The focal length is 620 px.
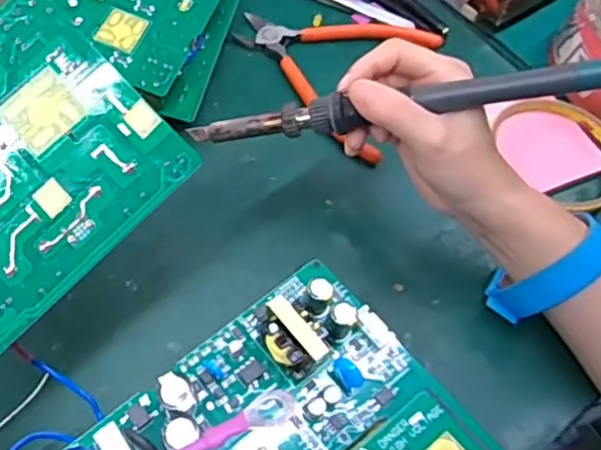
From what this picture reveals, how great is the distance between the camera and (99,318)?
1.191 feet

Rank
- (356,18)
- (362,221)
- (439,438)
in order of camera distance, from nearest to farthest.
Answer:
1. (439,438)
2. (362,221)
3. (356,18)

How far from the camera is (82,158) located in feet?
0.846

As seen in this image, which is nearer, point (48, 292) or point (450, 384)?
point (48, 292)

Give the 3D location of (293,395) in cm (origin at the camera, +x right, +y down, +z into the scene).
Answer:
(-0.5, 6.2, 23.7)

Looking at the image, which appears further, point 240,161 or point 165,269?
point 240,161

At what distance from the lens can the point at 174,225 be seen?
393 mm

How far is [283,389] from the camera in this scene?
0.779 feet

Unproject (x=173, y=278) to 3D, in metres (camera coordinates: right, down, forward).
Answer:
(-0.081, 0.033, 0.382)

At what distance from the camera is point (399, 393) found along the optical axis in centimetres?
24.4

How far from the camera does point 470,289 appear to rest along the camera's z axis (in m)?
0.410

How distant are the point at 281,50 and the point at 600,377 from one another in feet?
0.925

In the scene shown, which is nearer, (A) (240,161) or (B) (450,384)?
(B) (450,384)

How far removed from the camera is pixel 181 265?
0.386 meters

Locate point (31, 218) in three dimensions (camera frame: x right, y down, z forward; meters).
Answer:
(-0.116, -0.003, 0.250)

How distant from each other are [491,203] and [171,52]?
214 mm

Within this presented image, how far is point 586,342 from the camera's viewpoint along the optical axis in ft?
1.254

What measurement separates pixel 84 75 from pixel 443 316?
255mm

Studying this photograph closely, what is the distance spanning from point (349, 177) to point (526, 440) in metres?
0.181

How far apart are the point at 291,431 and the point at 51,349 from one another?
18.2cm

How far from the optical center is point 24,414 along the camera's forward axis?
12.92 inches

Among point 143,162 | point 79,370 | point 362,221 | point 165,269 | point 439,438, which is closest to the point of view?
point 439,438

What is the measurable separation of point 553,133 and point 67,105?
0.354m
